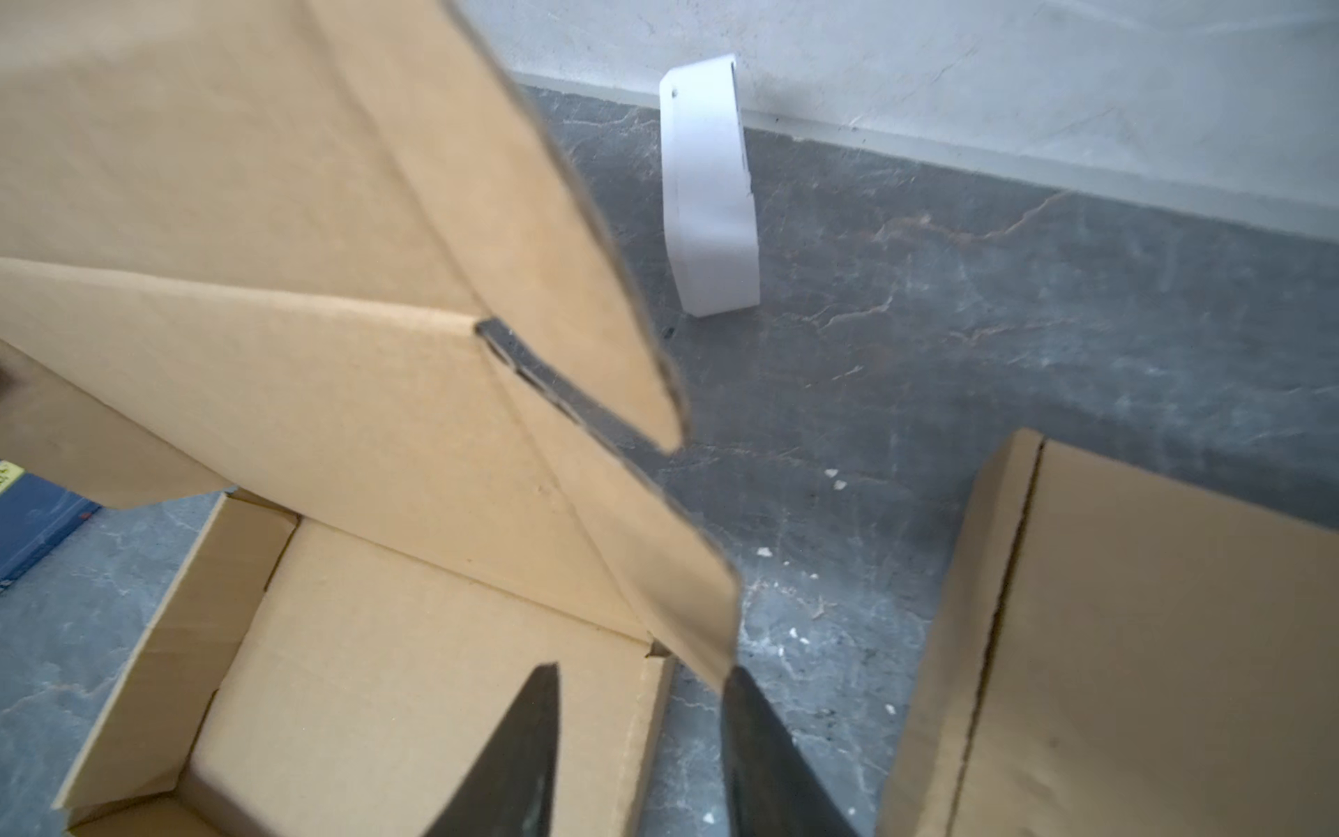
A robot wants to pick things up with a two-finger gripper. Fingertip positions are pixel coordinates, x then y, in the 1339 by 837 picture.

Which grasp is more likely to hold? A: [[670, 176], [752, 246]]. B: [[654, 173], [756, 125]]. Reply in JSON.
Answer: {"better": "B", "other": "too_narrow"}

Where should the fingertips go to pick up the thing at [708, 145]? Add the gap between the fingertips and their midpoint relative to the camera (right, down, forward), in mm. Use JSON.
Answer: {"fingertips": [[654, 199], [765, 174]], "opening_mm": 67, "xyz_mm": [42, -132, 283]}

